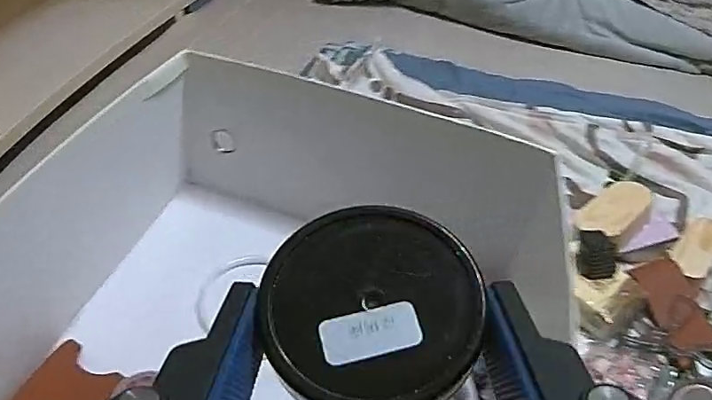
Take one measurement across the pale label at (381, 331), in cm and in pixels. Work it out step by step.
Real size ~ 1.9 cm
Opposite edges: (322, 346), (417, 322)
Size in pixels = sqrt((417 - 322)**2 + (346 - 322)**2) = 98 px
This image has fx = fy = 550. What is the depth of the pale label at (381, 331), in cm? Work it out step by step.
Distance from the camera = focal length * real size / size in pixels = 550 * 1.9 / 98 = 10.7 cm
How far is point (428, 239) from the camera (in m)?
0.116
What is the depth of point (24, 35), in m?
0.602
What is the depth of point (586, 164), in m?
0.499
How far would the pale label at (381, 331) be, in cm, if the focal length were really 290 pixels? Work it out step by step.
Distance from the camera = focal length * real size / size in pixels = 290 * 1.9 / 98 = 5.6 cm
